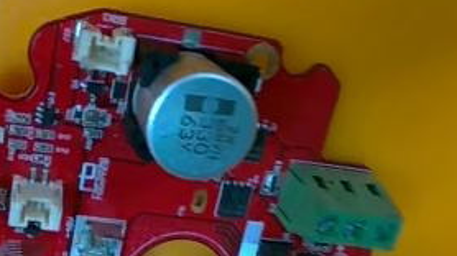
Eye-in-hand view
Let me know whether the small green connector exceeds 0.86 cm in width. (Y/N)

Y

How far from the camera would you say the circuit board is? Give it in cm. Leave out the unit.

10.9

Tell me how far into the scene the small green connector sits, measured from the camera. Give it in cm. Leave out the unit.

10.4

